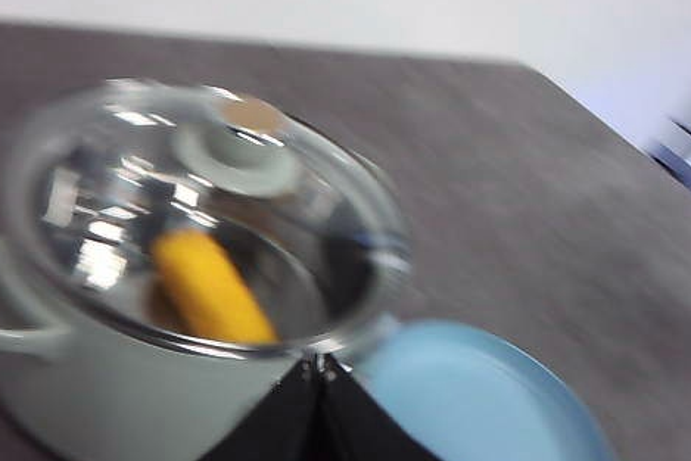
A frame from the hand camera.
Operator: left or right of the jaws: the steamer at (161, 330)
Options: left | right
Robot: left
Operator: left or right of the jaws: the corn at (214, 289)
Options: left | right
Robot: left
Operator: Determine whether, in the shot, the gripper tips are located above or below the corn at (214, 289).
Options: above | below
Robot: below
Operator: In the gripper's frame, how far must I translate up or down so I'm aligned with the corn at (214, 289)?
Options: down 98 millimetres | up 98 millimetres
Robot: down 98 millimetres
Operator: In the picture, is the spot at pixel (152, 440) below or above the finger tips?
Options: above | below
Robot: below
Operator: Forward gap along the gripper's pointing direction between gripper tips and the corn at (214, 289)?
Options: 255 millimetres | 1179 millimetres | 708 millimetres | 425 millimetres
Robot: 255 millimetres
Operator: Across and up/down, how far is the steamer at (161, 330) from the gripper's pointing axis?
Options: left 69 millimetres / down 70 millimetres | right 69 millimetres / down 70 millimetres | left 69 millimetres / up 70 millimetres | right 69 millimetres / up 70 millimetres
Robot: left 69 millimetres / down 70 millimetres
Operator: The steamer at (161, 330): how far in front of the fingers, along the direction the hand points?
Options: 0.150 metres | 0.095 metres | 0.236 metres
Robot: 0.150 metres
